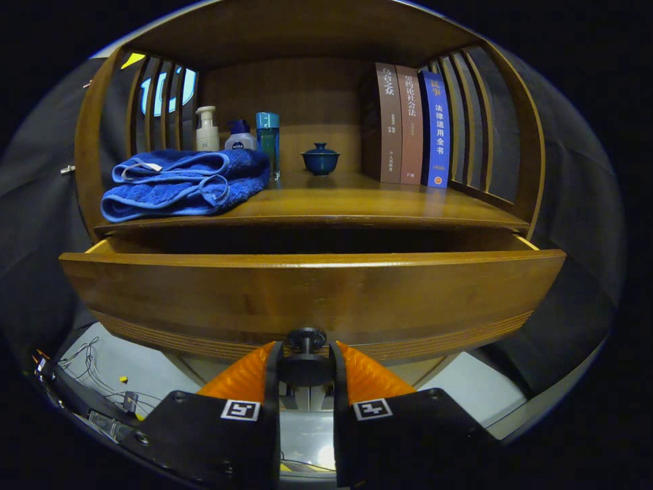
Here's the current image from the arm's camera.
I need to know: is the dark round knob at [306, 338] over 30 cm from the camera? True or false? false
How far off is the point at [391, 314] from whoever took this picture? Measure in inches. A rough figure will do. Roughly 5 in.
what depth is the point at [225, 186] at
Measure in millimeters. Its depth is about 168 mm.
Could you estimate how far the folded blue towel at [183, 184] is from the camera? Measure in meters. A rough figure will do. That's 0.17 m.
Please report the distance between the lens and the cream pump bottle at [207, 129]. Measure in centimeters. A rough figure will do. Estimated at 30 cm.
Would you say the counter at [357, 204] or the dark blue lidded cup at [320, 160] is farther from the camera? The dark blue lidded cup is the more distant one.
